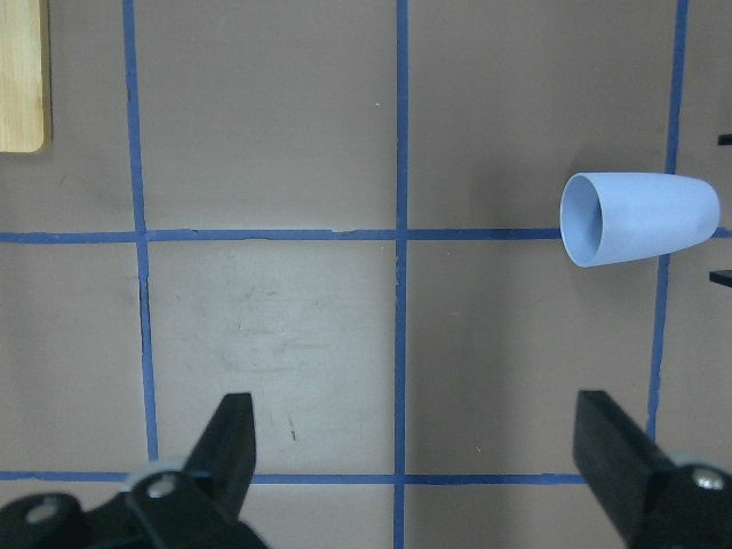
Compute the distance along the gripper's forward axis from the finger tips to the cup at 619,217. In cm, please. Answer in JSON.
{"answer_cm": 26.5}

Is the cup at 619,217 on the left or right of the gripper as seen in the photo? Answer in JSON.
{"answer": "right"}

